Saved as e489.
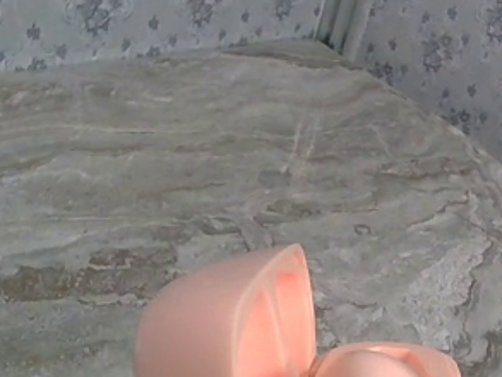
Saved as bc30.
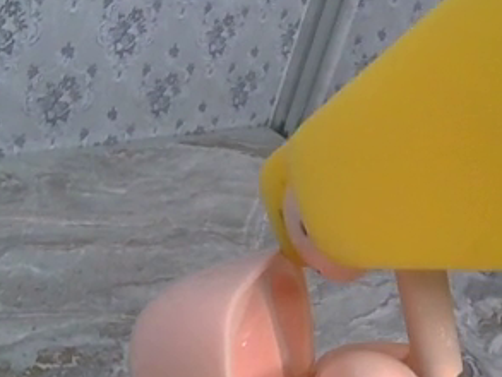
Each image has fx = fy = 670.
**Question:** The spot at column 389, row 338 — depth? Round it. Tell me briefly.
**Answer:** Approximately 20 inches.

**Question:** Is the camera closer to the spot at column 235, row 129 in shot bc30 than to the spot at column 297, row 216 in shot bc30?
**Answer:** No.

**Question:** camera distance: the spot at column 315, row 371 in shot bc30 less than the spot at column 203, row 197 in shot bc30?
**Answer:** Yes.

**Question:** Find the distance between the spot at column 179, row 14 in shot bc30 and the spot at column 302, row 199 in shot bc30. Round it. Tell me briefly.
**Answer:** Best guess: 24 inches.

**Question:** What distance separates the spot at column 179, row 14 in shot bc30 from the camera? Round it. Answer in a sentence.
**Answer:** Its depth is about 26 inches.

